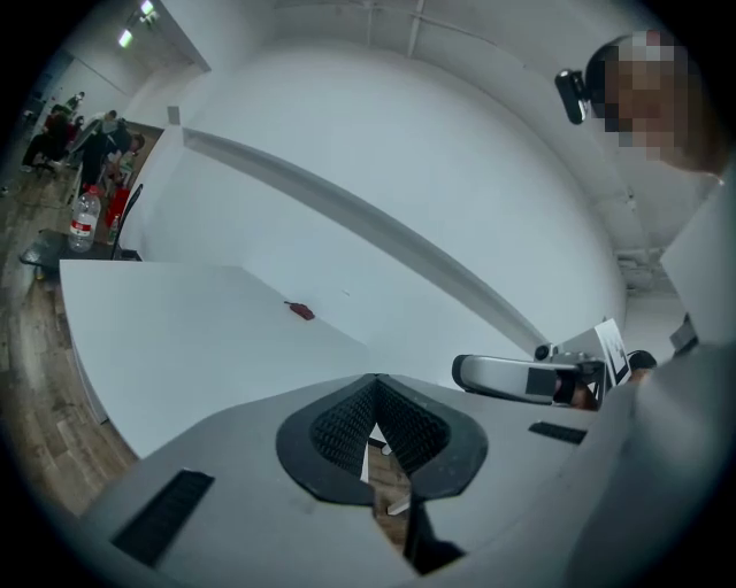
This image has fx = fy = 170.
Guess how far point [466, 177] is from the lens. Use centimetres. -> 77.3 centimetres
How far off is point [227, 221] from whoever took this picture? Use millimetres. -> 922 millimetres
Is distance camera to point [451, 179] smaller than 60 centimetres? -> nope
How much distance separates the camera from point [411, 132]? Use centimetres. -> 75.7 centimetres
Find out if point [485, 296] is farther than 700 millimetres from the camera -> yep
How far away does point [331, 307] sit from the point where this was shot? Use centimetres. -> 98.0 centimetres
